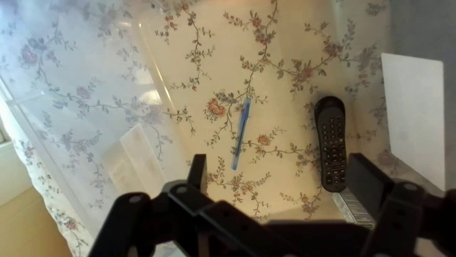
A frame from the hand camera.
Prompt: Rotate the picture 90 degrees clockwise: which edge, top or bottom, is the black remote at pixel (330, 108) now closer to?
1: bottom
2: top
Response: 1: bottom

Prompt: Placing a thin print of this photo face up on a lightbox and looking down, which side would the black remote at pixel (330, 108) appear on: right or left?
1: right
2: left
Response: 1: right

